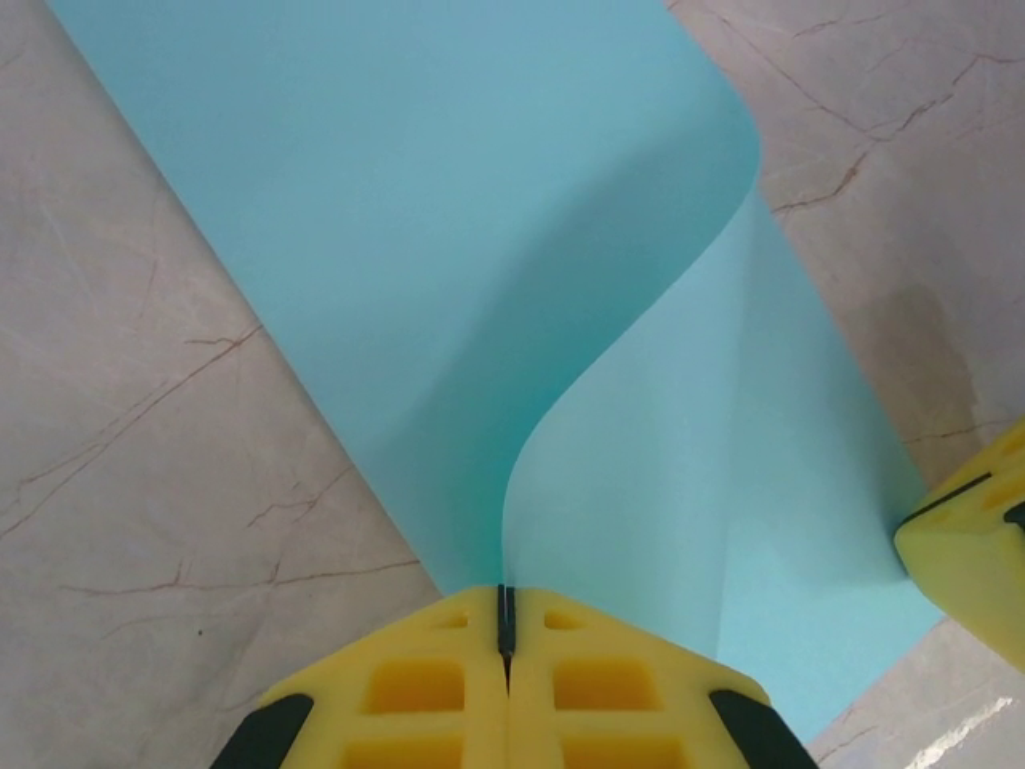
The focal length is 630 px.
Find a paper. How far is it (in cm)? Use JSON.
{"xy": [486, 215], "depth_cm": 11.3}
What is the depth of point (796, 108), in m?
0.13
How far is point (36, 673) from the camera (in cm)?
9.5
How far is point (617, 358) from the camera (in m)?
0.12
